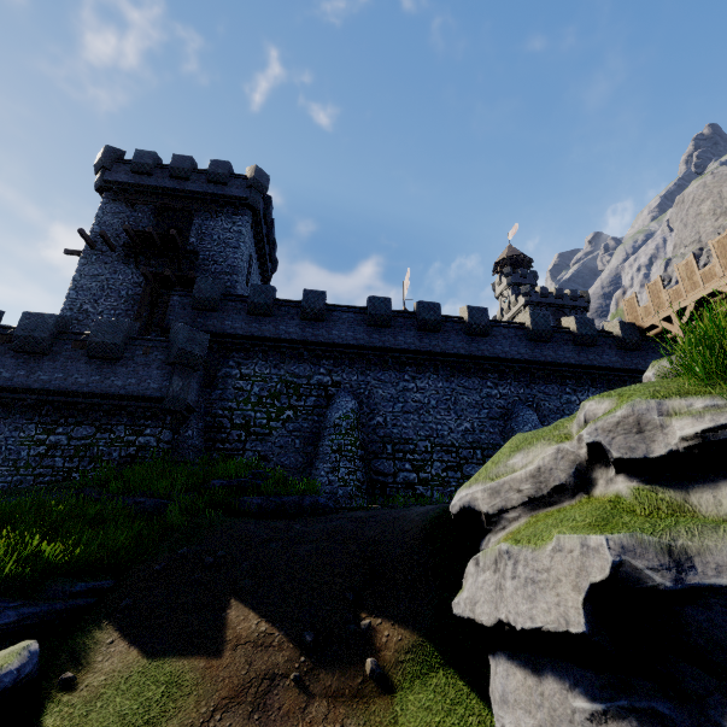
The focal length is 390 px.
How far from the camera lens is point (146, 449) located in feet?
53.7

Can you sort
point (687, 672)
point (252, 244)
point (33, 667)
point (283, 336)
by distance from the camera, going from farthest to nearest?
point (252, 244) > point (283, 336) > point (33, 667) > point (687, 672)

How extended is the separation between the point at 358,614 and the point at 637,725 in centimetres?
594

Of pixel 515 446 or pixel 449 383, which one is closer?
pixel 515 446

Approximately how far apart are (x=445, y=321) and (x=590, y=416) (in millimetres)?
18456

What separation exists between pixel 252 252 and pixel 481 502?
2770 centimetres

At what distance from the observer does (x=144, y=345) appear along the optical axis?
685 inches

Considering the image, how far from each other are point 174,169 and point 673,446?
31173 mm

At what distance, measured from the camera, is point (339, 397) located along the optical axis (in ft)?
70.0

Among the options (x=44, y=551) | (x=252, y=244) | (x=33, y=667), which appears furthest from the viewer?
(x=252, y=244)

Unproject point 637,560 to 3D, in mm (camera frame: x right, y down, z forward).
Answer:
(2373, 1709, 3395)

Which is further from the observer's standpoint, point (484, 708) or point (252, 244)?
point (252, 244)

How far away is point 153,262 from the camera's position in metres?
24.7

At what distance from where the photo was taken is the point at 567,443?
17.3 ft

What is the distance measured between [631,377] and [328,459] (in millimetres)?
19591

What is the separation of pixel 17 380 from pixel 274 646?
1634cm

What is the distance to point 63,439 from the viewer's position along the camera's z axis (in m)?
16.0

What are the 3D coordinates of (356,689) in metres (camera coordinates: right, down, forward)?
(-0.14, 5.80, 6.89)

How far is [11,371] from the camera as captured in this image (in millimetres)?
16243

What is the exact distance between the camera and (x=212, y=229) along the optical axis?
26.2 metres

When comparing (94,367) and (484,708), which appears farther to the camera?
(94,367)

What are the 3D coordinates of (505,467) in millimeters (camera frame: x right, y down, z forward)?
(2139, 1567, 5860)

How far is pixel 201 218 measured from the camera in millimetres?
26401
